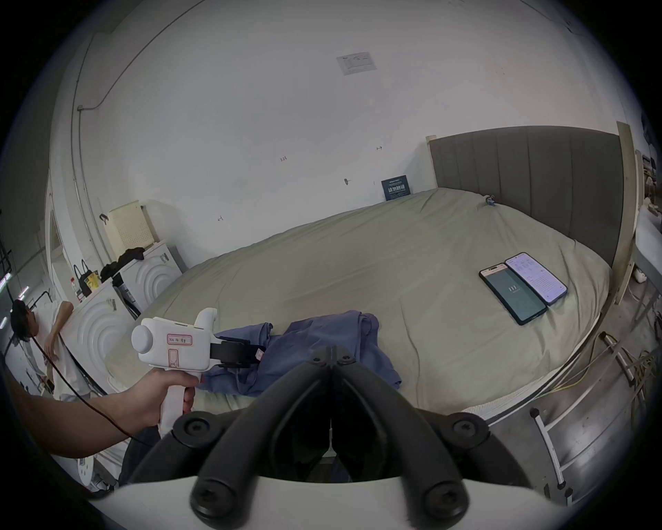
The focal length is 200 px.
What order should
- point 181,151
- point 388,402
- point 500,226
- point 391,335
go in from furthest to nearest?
point 181,151 → point 500,226 → point 391,335 → point 388,402

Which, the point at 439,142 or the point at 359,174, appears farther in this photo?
the point at 359,174

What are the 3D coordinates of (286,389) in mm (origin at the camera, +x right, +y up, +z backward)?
(-18, -49, -67)

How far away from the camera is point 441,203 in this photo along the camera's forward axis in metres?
0.735

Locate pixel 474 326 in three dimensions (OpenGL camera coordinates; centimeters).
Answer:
(24.1, -10.3, -26.1)

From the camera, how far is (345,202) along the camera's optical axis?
1261mm

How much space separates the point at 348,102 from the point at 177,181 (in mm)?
1416

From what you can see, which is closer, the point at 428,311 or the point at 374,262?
the point at 428,311

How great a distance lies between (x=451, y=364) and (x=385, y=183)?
3.911 ft

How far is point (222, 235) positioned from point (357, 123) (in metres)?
1.280

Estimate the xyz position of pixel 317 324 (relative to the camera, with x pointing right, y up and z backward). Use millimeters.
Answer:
(-24, -100, -324)

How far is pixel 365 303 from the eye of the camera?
40.6cm

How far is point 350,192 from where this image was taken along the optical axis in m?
1.229

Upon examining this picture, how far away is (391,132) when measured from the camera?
3.370 feet

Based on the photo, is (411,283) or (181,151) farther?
(181,151)

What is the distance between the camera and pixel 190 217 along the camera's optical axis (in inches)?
52.30

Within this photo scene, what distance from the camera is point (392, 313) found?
1.179 feet

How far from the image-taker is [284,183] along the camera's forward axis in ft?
3.977

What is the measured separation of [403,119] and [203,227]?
1.687 m

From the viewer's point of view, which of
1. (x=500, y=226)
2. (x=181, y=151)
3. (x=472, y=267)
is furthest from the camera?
(x=181, y=151)

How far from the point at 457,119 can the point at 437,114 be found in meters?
0.165

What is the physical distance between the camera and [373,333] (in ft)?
1.015

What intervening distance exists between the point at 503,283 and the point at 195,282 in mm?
1343
